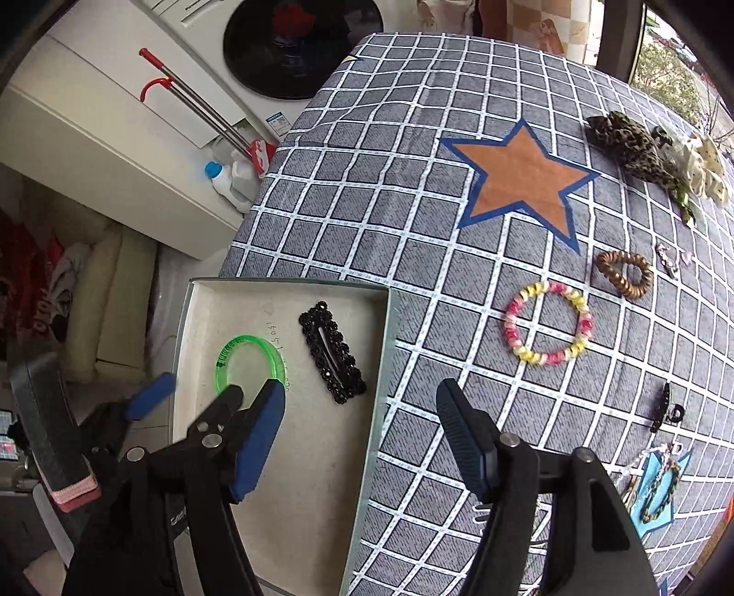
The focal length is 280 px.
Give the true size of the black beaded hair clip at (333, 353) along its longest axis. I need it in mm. approx. 80mm
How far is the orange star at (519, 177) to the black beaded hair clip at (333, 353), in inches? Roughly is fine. approx. 9in
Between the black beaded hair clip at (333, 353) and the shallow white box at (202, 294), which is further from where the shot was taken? the shallow white box
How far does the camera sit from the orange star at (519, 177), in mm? approx. 202mm
